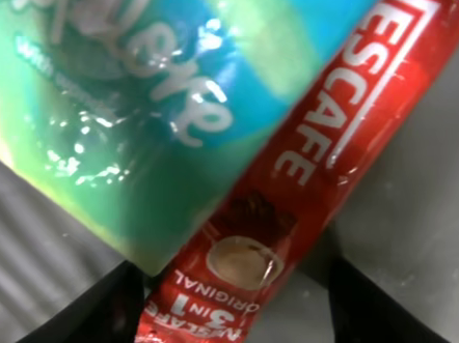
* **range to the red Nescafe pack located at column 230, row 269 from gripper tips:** 1.2 cm
